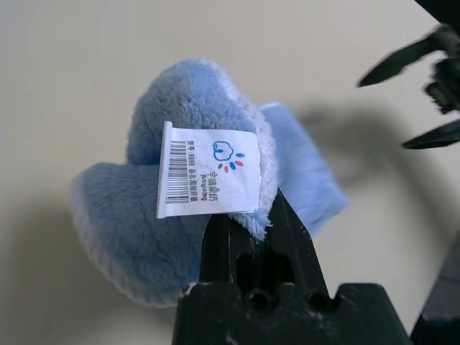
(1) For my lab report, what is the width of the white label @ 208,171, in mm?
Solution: about 37 millimeters
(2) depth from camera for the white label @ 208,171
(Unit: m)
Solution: about 0.104 meters
